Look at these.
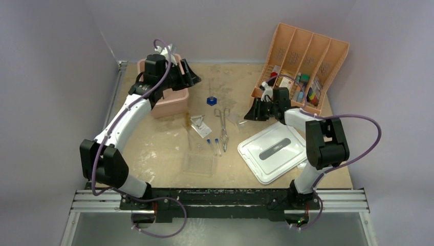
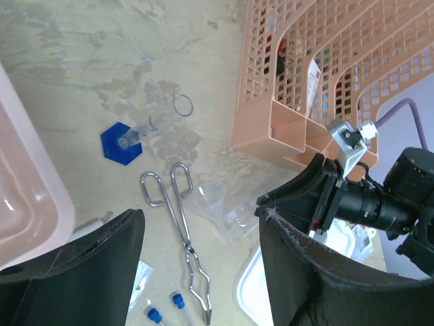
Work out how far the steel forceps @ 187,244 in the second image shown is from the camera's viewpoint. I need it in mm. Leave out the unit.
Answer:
417
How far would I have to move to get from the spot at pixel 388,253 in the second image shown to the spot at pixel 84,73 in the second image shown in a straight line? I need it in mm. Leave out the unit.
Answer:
808
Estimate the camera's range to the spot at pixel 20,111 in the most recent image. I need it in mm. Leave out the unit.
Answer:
200
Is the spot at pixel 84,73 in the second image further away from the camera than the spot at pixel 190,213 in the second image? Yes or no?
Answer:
No.
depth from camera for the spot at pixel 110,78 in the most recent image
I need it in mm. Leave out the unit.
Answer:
391
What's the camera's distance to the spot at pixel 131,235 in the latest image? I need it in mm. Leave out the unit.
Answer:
125
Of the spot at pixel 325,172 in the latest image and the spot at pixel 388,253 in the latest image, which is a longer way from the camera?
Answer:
spot at pixel 388,253 in the latest image
